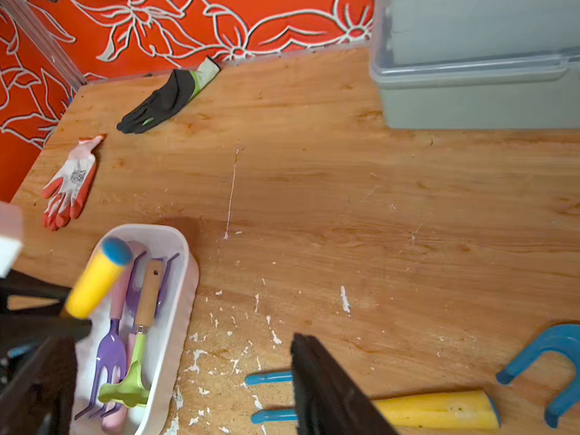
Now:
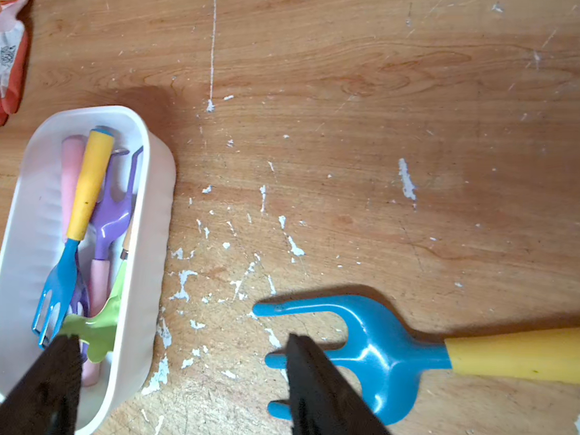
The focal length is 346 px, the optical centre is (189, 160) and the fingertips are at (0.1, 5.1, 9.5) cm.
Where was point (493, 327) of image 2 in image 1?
[390, 395]
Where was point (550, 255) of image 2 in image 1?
[420, 352]
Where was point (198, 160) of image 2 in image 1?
[214, 272]
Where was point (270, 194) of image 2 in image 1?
[261, 300]
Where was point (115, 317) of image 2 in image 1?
[141, 380]
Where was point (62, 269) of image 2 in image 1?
[114, 345]
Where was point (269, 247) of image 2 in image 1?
[258, 336]
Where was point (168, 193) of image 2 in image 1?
[192, 292]
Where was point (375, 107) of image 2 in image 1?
[328, 252]
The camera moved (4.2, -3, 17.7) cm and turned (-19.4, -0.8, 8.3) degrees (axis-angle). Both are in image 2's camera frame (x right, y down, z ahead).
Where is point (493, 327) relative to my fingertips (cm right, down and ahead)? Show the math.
Match in image 1: (390, 395)
Lens distortion: small
Corrected for the turn = (390, 395) rotated by (19.4, 0.8, -8.3) degrees = (389, 227)
Disparity in x = 389 - 493 = -104 px
Pixels from centre = 389 - 189 = 200 px
Depth = (focal length * move right - pixels from centre * move ahead) / disparity = (346 * 4.2 - 200 * 17.7) / (-104) = (1453.2 - 3540) / (-104) = -2086.8 / (-104) = 20.1 cm
Right of the camera ~ 17.7 cm
Down from the camera ~ 9.1 cm
Offset = (right, down, depth) - fingertips = (17.7, 9.1, 20.1) - (0.1, 5.1, 9.5) = (17.6, 4.0, 10.6) cm
Is that point where the fingertips would close? no
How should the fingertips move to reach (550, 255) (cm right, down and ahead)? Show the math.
Match in image 1: (420, 352)
Lens distortion: small
Corrected for the turn = (420, 352) rotated by (19.4, 0.8, -8.3) degrees = (418, 189)
Disparity in x = 418 - 550 = -132 px
Pixels from centre = 418 - 189 = 229 px
Depth = (focal length * move right - pixels from centre * move ahead) / disparity = (346 * 4.2 - 229 * 17.7) / (-132) = (1453.2 - 4053.3) / (-132) = -2600.1 / (-132) = 19.7 cm
Right of the camera ~ 20.7 cm
Down from the camera ~ 5.1 cm
Offset = (right, down, depth) - fingertips = (20.7, 5.1, 19.7) - (0.1, 5.1, 9.5) = (20.6, 0.0, 10.2) cm
Is that point where the fingertips would close? no
